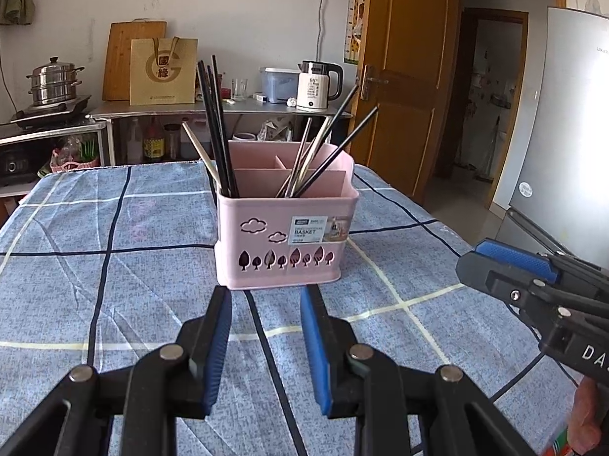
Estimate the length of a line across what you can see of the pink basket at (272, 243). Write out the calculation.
True size ≈ 14.1 cm
Opposite edges: (218, 212), (351, 221)
Size in the image = sqrt((351 - 218)^2 + (221 - 212)^2) = 133 px
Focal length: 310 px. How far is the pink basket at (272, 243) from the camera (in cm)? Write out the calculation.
Depth = focal length * true size / size in the image = 310 * 14.1 / 133 = 32.9 cm
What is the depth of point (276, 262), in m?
0.331
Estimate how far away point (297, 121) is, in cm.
173.1
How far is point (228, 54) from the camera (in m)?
1.509
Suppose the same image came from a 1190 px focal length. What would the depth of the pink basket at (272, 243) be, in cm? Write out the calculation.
Depth = focal length * true size / size in the image = 1190 * 14.1 / 133 = 126.2 cm
